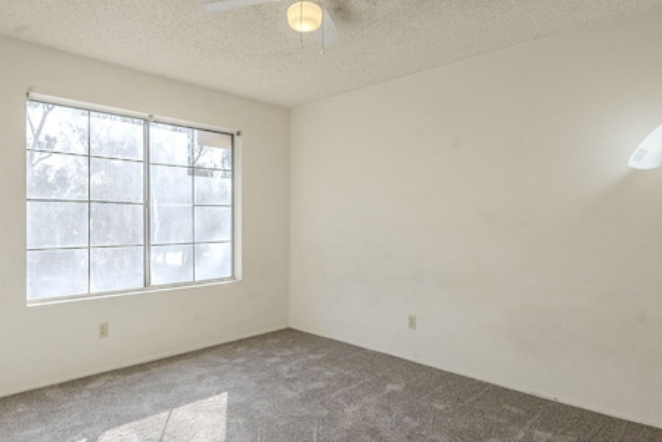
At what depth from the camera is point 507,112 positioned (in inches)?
128

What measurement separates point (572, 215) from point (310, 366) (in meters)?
2.27

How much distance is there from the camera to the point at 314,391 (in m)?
3.05

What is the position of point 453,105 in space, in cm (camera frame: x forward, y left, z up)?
(353, -98, 93)

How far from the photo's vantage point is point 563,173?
9.83 feet

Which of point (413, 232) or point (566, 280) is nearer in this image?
point (566, 280)

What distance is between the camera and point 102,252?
3.49 meters

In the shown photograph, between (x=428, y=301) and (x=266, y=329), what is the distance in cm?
185

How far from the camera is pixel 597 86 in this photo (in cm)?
286

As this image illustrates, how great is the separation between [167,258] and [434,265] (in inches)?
94.9

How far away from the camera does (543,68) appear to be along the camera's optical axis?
308 cm

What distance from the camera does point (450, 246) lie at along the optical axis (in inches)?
140

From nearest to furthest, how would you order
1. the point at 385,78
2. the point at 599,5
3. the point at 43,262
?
the point at 599,5 < the point at 43,262 < the point at 385,78

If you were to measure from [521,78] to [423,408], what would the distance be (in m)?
2.42

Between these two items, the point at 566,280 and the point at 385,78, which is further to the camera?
the point at 385,78

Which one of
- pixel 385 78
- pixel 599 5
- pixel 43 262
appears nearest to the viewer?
pixel 599 5

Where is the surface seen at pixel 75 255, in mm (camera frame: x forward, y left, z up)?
(3340, 2045, -280)

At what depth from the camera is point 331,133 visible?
4432mm

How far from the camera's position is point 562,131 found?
3.00 m

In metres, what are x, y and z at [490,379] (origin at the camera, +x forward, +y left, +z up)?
(3.30, -1.21, -1.22)

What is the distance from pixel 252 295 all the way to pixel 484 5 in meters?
3.29

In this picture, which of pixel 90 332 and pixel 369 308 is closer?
pixel 90 332

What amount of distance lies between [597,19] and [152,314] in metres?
3.95
